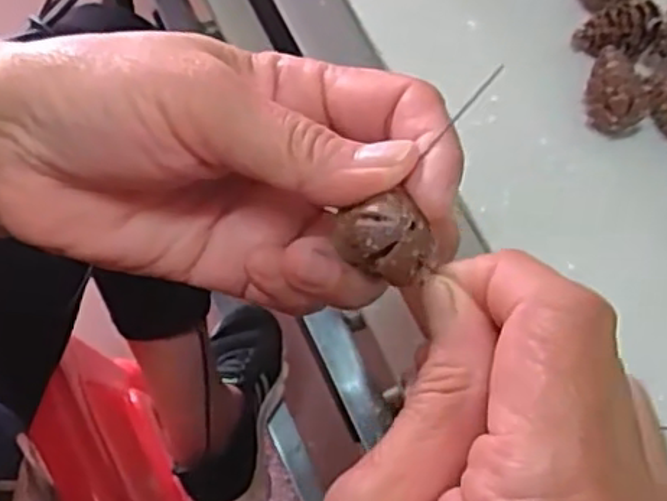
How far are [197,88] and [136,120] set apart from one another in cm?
1.7

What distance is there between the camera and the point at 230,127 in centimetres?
19.5

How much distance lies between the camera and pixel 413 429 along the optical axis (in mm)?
169

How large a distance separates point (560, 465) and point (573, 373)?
0.057ft

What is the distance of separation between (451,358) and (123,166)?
0.09 metres

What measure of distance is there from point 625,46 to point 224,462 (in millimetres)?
564

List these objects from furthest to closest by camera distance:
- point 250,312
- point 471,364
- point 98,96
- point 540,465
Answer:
point 250,312 > point 98,96 > point 471,364 > point 540,465

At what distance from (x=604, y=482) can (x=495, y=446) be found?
19 millimetres

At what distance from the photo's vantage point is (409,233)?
18.8 centimetres

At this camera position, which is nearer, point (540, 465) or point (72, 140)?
point (540, 465)

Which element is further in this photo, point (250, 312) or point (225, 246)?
point (250, 312)

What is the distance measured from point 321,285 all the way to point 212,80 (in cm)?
5.7

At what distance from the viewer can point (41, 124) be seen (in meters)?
0.20

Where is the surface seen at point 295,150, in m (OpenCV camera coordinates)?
(-0.009, -0.024, 0.196)

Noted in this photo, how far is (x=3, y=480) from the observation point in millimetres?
329

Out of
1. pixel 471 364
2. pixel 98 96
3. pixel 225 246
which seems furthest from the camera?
pixel 225 246

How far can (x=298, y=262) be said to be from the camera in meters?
0.20

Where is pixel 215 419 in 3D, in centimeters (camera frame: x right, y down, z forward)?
(-11.5, 16.5, 78.1)

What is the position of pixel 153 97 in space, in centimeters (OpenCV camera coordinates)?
(-4.4, -3.7, 19.5)

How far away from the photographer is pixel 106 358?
715 mm

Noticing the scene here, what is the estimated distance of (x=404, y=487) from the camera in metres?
0.16

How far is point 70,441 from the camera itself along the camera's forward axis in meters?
0.53

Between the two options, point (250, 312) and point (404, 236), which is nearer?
point (404, 236)
